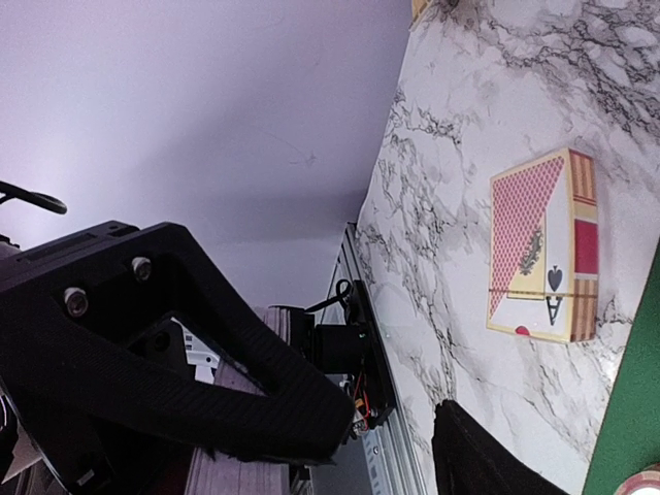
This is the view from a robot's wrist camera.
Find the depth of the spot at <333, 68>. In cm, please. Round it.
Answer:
43
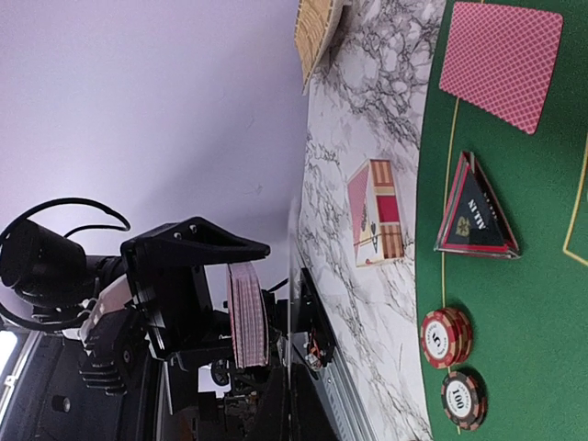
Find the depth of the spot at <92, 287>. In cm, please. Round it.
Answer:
23
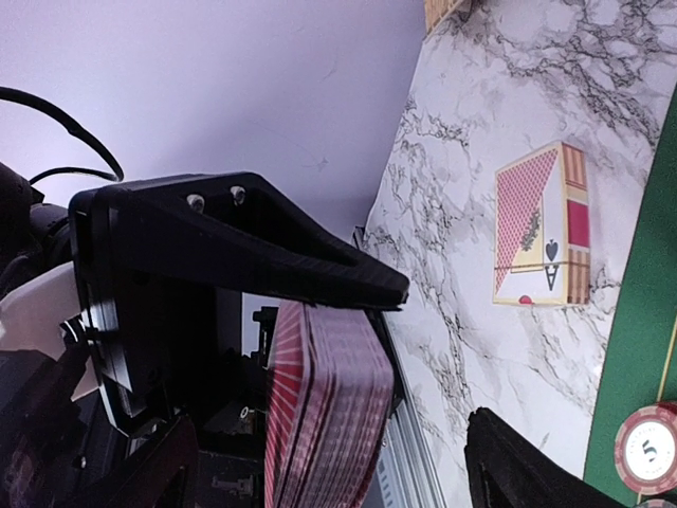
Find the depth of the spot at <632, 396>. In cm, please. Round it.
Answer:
12
